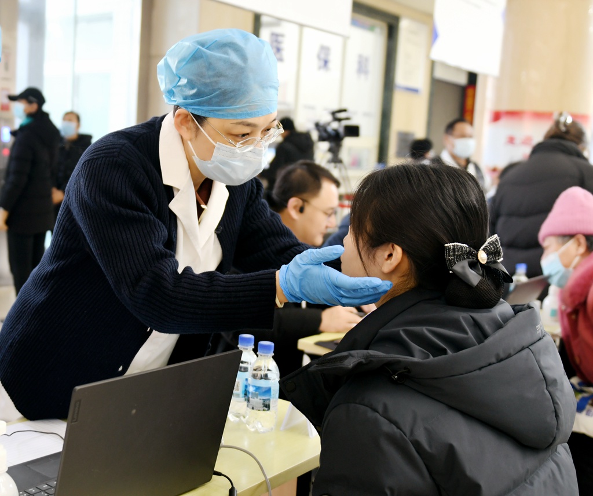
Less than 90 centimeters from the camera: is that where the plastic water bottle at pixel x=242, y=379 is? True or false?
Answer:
false
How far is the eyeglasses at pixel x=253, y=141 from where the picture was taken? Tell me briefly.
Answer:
Around 199 centimeters.
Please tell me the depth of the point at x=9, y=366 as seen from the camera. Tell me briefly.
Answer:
Depth: 191 centimeters.
